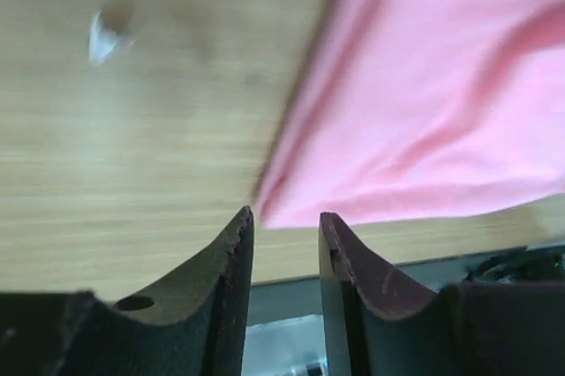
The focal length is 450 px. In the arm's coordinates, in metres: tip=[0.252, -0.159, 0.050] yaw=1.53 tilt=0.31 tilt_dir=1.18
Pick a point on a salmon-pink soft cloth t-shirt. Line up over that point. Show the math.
Salmon-pink soft cloth t-shirt: at (483, 78)
Where the gripper would land: (259, 126)
Gap right in the picture ≈ 0.084 m
Gap up in the picture ≈ 0.013 m
Picture right, in the arm's axes = (cos(yaw), sin(yaw)) = (cos(1.53), sin(1.53)) = (0.041, 0.999)
Picture up, in the arm's axes = (-sin(yaw), cos(yaw)) = (-0.999, 0.041)
Move = gap right × picture right + gap up × picture up = 0.084 × (0.041, 0.999) + 0.013 × (-0.999, 0.041) = (-0.010, 0.084) m
New position = tip + move = (0.252, -0.159) + (-0.010, 0.084) = (0.242, -0.075) m
Distance to move = √((-0.010)² + 0.084²) = 0.085 m
Lined up to begin with (within 0.02 m)? 0.085 ≥ 0.02, so no
